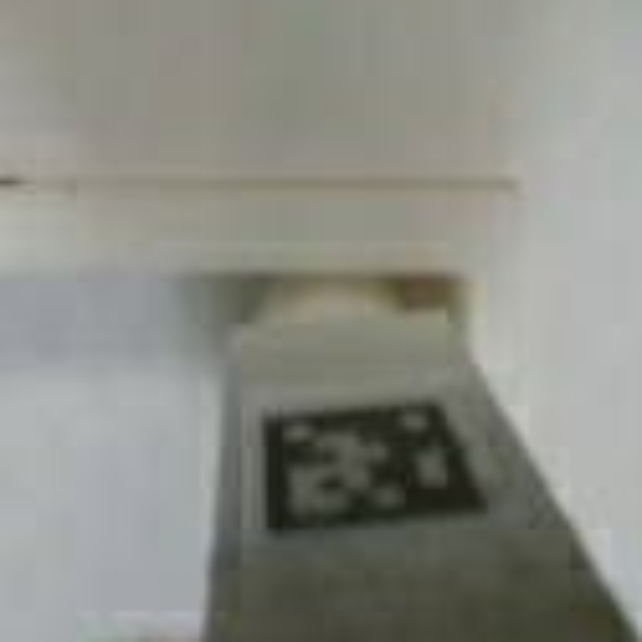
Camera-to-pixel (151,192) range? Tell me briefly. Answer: Around 11.0 centimeters.
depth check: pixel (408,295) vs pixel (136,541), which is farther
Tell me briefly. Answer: Probably pixel (136,541).
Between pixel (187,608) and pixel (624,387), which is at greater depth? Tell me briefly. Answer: I think pixel (187,608).
